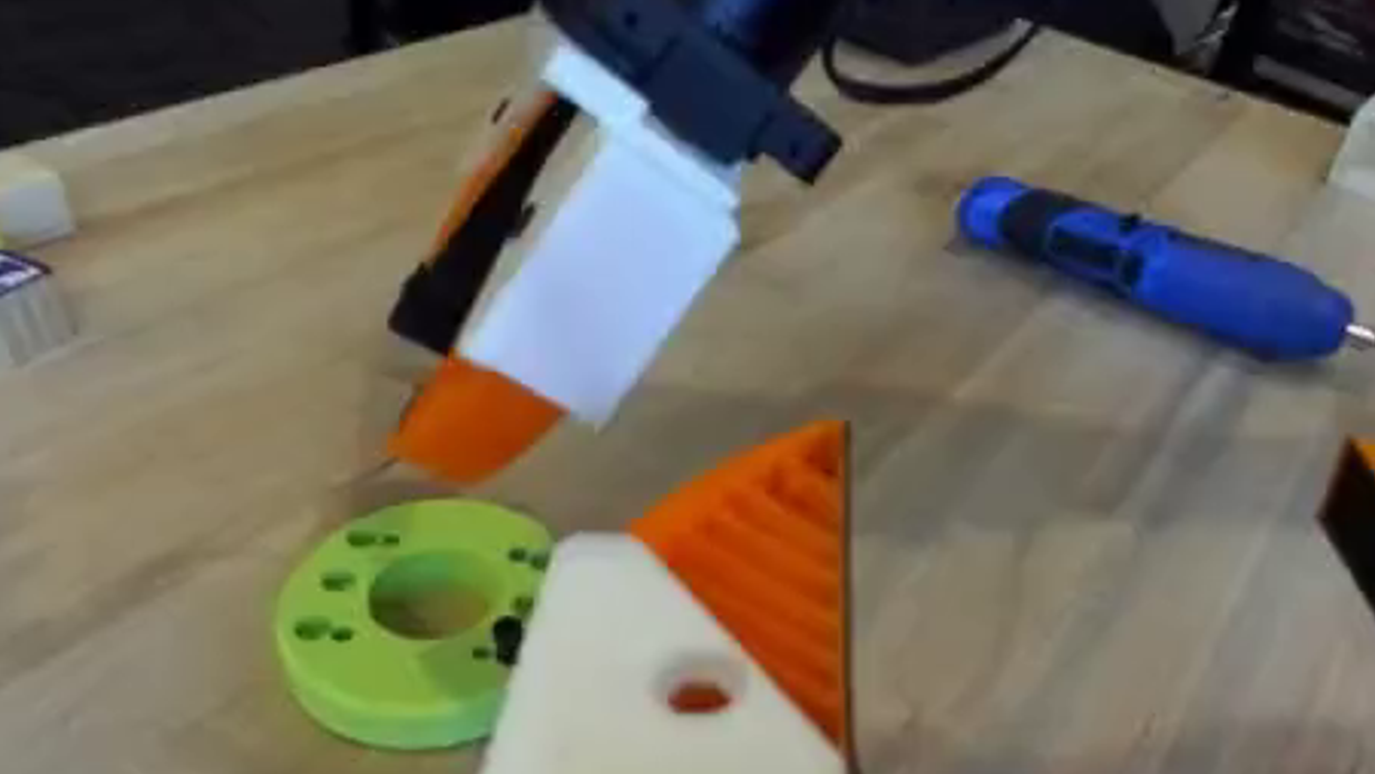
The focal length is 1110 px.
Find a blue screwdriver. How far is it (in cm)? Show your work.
Location: (1208, 284)
Edge pixels: (1162, 314), (1188, 236)
Size in pixels = sqrt((1188 - 1162)^2 + (314 - 236)^2) = 82 px
Actual size: about 4.1 cm
Depth = focal length * actual size / size in pixels = 1110 * 4.1 / 82 = 55.5 cm
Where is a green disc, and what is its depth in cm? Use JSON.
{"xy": [428, 571], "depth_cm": 35.1}
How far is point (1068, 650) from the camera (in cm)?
37.8
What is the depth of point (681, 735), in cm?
10.3
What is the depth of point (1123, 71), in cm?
88.7
